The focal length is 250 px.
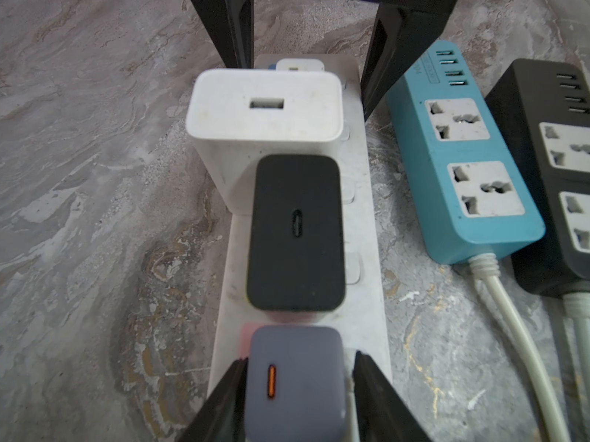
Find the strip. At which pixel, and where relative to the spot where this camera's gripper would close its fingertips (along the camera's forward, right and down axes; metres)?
(365, 298), offset (0.015, 0.029, -0.020)

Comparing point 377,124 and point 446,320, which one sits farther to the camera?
point 377,124

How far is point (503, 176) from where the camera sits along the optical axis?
0.457ft

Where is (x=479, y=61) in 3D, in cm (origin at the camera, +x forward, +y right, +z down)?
(22.9, 17.2, -13.9)

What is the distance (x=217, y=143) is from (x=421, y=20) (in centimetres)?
10.6

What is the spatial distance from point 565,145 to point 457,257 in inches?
3.78

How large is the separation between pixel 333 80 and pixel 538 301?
0.545 feet

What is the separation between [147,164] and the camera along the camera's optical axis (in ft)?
0.62

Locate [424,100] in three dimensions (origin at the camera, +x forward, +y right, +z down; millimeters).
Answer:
(165, 87, -76)

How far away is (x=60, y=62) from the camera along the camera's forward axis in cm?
23.9

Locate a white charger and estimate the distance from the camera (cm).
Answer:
(264,111), 8.7 cm

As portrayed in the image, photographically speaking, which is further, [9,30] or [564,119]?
[9,30]

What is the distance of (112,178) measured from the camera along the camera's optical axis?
0.18 metres

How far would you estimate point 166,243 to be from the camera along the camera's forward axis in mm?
162

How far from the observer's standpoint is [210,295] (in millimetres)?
148

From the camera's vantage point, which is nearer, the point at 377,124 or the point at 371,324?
the point at 371,324

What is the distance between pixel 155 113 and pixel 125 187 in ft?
0.22

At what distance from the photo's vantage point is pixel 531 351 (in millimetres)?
122

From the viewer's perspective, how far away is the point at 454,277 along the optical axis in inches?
5.81

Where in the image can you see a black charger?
(296,233)
